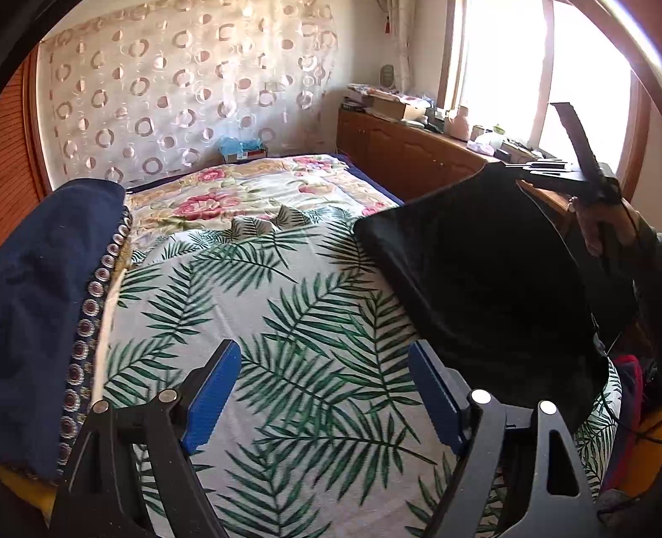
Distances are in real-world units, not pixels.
* **pixel 421,113 → pixel 112,199 length:** 177.8 cm
* **pixel 251,245 → pixel 185,417 length:** 25.0 cm
* **pixel 183,334 → pixel 433,71 length:** 208.3 cm
